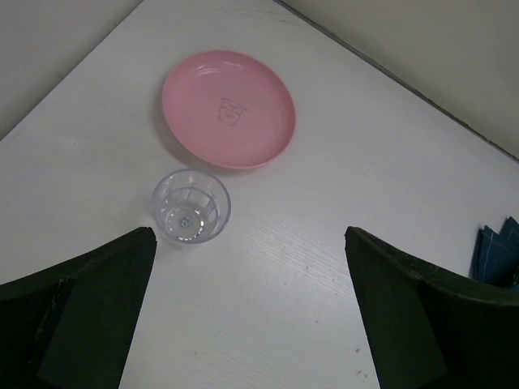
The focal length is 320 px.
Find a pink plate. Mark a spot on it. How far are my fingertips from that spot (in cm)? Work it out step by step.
Where the fingertips would meet: at (249, 233), depth ≈ 14.9 cm
Pink plate: at (229, 109), depth ≈ 48.4 cm
Forward = object depth − fingertip depth = 48.4 − 14.9 = 33.5 cm
Right of the fingertips ≈ -4.3 cm
Down from the fingertips ≈ -15.3 cm
Total distance = √(forward² + right² + down²) = √(33.5² + (-4.3)² + (-15.3)²) = 37.1 cm
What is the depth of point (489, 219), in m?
0.578
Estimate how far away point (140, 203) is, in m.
0.406
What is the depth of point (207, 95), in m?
0.479
